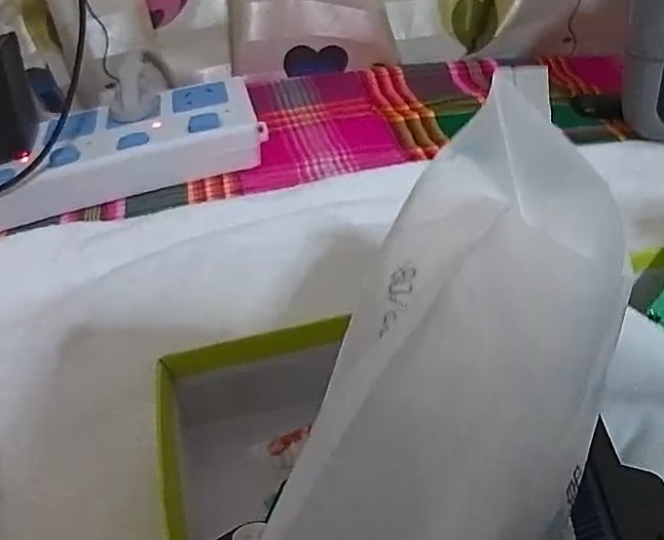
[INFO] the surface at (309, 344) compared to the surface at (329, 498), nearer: the surface at (329, 498)
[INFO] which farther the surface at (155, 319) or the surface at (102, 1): the surface at (102, 1)
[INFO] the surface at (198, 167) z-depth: 32 centimeters
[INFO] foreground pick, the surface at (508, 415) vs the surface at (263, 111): the surface at (508, 415)
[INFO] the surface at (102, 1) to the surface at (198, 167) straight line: 13 centimeters
